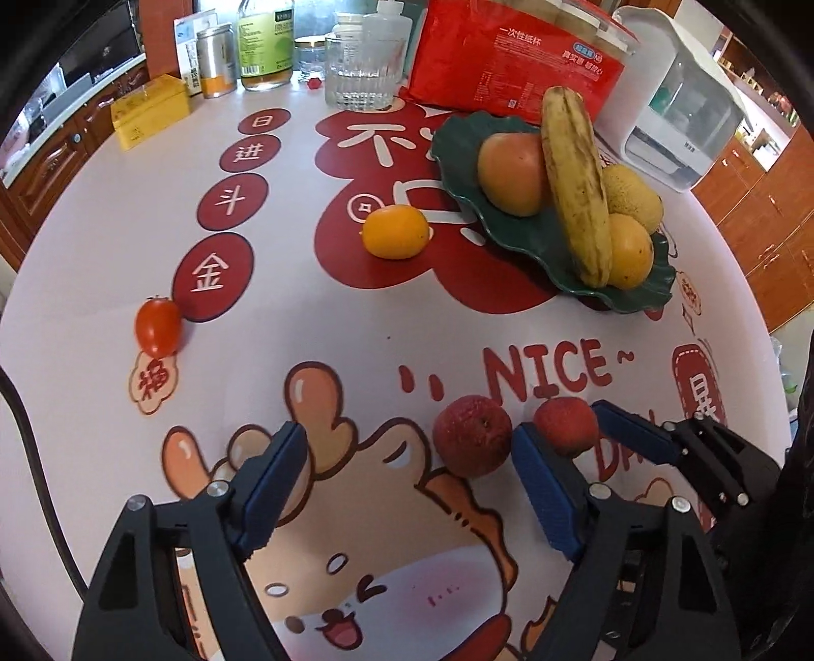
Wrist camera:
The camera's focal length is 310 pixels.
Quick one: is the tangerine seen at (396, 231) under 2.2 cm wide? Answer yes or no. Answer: No.
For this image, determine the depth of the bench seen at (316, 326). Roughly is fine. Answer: Around 15 cm.
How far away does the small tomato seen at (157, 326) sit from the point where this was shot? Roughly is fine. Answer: The small tomato seen at (157, 326) sits about 12 cm away.
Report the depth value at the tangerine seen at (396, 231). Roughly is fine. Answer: I'd estimate 15 cm.
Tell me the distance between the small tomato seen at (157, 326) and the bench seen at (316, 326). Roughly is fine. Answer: I get 8 cm.
